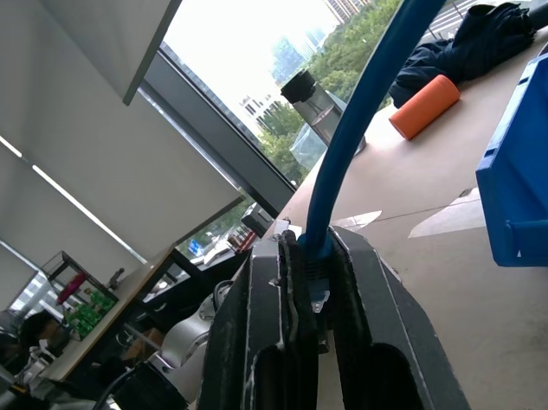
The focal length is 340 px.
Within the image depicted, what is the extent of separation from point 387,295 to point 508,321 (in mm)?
198

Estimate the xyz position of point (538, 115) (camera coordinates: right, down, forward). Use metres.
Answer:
(0.182, -0.062, 0.235)

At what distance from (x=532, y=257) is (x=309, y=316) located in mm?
193

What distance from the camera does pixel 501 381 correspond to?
191mm

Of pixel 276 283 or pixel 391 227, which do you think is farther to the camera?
pixel 391 227

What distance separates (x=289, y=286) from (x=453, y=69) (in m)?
0.57

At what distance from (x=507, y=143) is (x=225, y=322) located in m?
0.23

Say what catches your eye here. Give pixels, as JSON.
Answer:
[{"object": "cable", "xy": [361, 126]}]

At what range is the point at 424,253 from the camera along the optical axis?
1.033 ft

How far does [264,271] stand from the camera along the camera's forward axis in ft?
0.24

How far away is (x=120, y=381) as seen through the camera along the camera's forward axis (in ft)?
0.96

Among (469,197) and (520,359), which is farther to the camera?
(469,197)

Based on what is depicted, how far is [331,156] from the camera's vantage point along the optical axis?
70 millimetres

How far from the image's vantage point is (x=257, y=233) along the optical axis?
4.202 ft

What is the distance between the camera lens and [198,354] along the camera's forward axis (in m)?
0.33

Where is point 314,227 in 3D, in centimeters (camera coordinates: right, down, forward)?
(0.9, 0.5, 7.9)

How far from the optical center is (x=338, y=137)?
2.71 inches

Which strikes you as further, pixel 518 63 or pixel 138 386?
pixel 518 63
